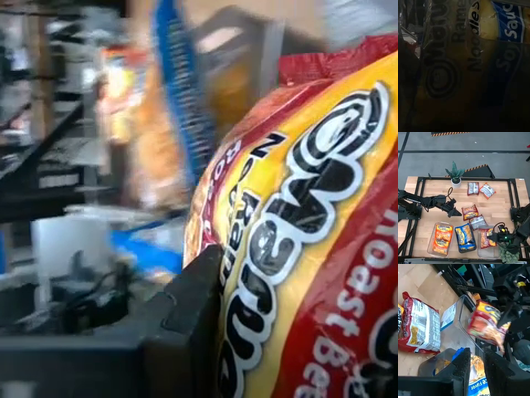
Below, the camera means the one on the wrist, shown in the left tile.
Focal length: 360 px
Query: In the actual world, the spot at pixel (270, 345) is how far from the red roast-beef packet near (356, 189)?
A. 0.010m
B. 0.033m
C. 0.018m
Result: B. 0.033m
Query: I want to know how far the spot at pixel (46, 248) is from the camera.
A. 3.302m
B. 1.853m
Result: A. 3.302m
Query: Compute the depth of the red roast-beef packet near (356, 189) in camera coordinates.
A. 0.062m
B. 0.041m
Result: A. 0.062m
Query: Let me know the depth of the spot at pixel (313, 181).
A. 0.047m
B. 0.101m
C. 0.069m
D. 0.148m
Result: C. 0.069m
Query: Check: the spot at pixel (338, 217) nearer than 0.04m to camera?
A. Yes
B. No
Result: B. No
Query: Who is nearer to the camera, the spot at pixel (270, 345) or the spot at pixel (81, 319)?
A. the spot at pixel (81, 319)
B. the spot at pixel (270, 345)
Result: B. the spot at pixel (270, 345)
